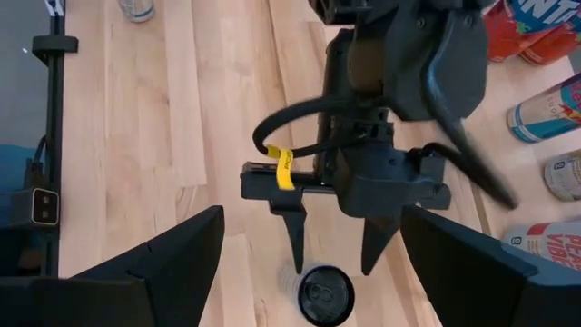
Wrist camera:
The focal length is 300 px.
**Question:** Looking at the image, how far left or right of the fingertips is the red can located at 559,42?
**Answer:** Right 31.9 centimetres

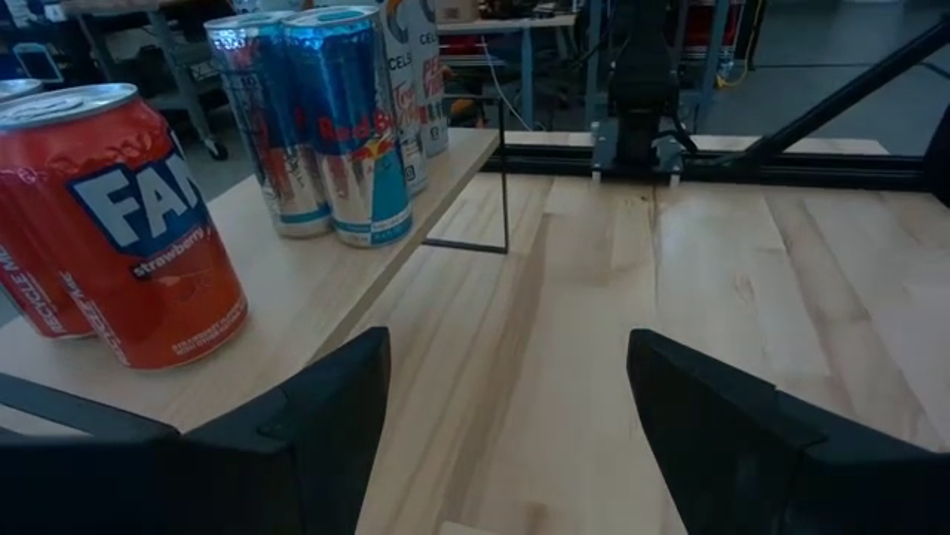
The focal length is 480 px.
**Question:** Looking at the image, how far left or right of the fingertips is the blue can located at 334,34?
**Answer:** Left 8.2 centimetres

